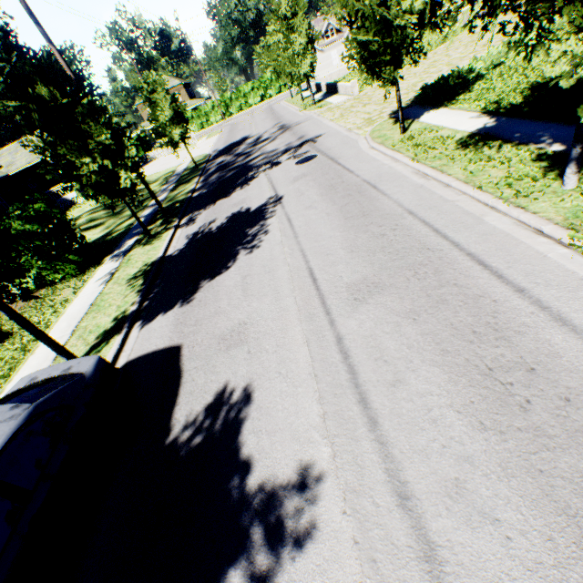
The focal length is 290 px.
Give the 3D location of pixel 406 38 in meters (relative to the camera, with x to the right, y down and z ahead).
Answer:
(3.60, -7.91, 9.12)

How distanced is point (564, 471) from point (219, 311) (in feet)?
19.2

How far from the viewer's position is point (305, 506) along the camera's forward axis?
317cm

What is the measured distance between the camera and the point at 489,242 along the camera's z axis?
17.1ft

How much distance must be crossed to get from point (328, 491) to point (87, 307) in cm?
943

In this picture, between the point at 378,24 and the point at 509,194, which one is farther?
the point at 378,24

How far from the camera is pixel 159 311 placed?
302 inches

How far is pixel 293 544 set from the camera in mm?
2967

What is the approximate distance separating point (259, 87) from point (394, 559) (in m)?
59.9

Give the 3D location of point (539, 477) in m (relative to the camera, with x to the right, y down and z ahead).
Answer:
(2.29, 1.72, 2.69)

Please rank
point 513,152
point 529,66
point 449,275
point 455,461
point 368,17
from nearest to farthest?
1. point 455,461
2. point 449,275
3. point 513,152
4. point 368,17
5. point 529,66

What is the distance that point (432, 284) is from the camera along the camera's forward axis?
16.2 feet

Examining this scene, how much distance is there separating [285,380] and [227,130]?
3927 cm

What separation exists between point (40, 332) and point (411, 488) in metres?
7.56

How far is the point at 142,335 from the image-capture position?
709 centimetres

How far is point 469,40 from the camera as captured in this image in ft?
59.1

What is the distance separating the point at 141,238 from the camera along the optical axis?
13.2 meters

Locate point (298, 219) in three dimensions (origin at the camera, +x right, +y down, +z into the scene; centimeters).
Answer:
(21, -217, 885)

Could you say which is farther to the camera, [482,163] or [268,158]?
[268,158]

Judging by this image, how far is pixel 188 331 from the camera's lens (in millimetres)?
6516

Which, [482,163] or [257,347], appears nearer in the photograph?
[257,347]

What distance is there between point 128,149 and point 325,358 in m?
10.2

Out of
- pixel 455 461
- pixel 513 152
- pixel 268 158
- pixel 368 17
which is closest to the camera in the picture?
pixel 455 461
